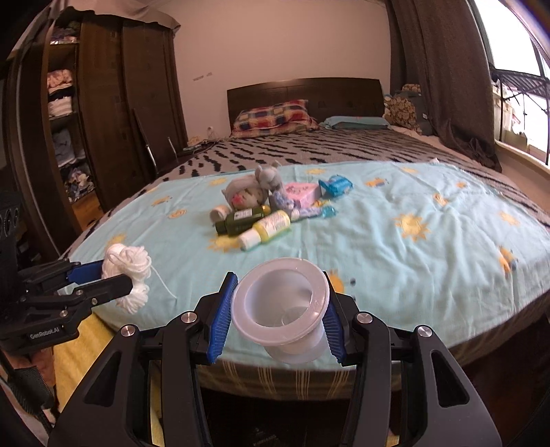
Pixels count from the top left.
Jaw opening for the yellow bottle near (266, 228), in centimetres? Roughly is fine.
about 3 centimetres
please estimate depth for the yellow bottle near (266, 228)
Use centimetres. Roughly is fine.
about 29 centimetres
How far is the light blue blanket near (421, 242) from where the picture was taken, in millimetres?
about 230 millimetres
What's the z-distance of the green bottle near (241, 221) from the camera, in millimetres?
about 325 millimetres
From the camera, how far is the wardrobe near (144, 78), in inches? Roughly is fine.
about 48 inches
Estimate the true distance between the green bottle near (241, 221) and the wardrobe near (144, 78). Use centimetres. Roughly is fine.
about 189 centimetres
